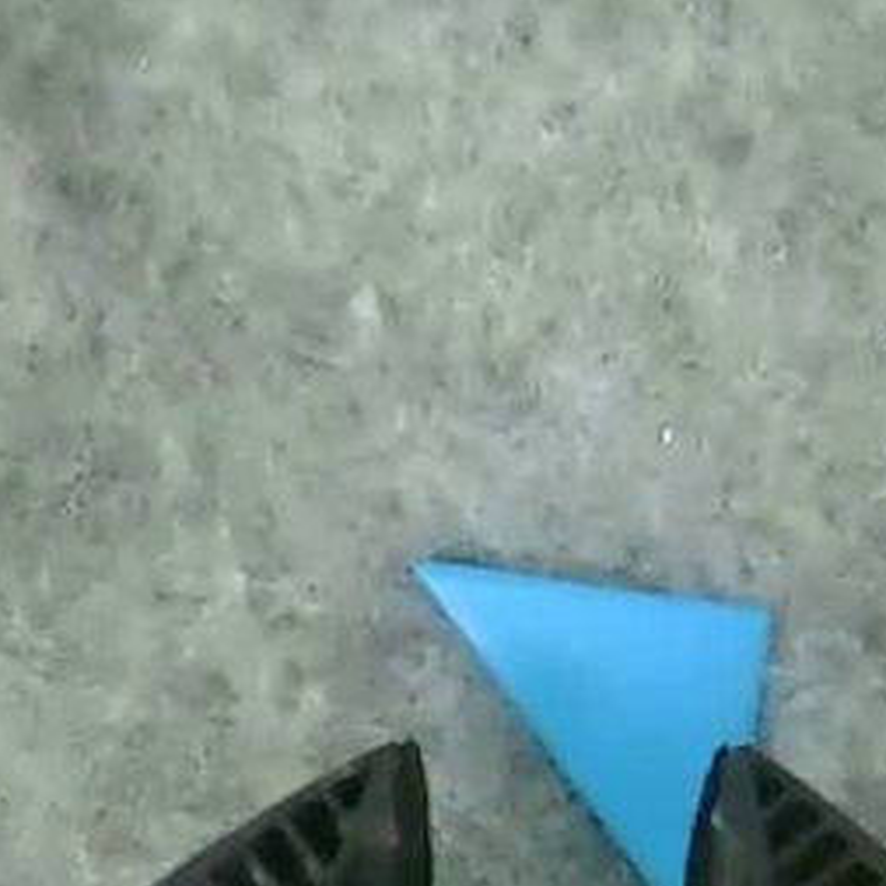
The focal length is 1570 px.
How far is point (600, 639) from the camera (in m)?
0.149
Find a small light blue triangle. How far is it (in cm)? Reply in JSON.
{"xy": [618, 674], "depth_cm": 14.9}
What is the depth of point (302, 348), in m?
0.155
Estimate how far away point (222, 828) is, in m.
0.150
